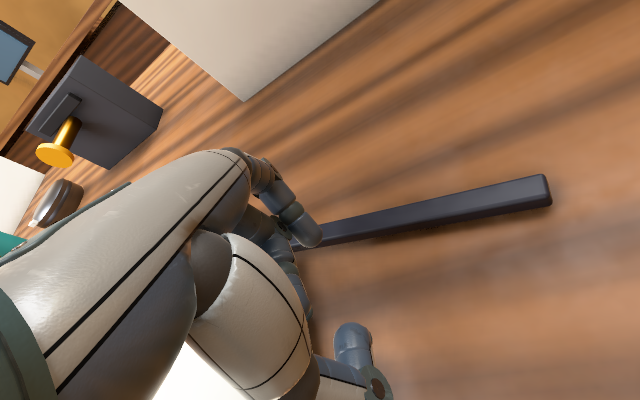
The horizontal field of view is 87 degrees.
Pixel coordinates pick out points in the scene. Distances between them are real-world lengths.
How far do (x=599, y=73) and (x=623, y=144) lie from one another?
39 millimetres

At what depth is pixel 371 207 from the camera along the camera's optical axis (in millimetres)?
199

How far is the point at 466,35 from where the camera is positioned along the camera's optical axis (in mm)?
212

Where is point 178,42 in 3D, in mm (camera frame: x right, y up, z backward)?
(-132, 147, -317)

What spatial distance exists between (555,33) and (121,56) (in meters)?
2.188

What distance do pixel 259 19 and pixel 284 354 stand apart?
296 mm

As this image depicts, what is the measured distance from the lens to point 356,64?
27.3cm

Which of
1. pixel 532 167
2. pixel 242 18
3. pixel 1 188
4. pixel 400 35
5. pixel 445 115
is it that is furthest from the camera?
pixel 1 188

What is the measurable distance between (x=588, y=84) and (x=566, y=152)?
35mm

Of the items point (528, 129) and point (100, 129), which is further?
point (100, 129)

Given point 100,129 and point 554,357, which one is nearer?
point 554,357

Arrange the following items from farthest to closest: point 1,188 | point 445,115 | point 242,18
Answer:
point 1,188 → point 242,18 → point 445,115

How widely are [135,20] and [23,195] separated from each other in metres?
1.098

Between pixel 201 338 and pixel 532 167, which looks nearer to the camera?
pixel 201 338

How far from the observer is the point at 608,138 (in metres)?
0.137

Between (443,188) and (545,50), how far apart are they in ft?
0.285

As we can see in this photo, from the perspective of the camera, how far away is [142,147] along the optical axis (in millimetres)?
554

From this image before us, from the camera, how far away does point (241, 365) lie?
0.084 meters

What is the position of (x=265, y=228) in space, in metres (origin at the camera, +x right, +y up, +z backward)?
(-0.026, -0.013, -0.160)

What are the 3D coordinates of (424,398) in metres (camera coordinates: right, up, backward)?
(0.042, -0.081, -0.138)

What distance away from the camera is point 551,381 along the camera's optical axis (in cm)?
11.6

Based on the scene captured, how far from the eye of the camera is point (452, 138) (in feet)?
0.606

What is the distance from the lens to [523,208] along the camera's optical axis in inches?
5.60
